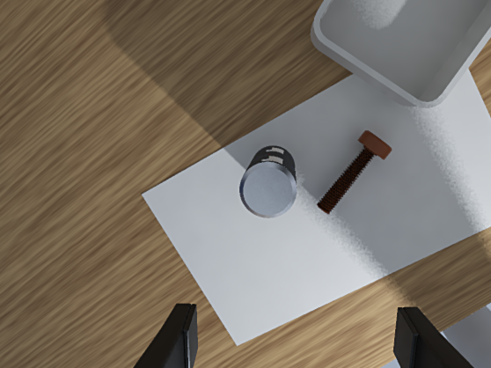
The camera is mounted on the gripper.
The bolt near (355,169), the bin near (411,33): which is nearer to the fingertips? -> the bolt
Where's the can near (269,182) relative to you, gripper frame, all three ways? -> left: 8 millimetres, then up: 4 millimetres, then forward: 226 millimetres
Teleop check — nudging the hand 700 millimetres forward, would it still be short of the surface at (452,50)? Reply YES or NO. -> NO
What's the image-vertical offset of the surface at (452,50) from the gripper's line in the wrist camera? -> up: 125 millimetres
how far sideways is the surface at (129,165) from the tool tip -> left: 182 millimetres
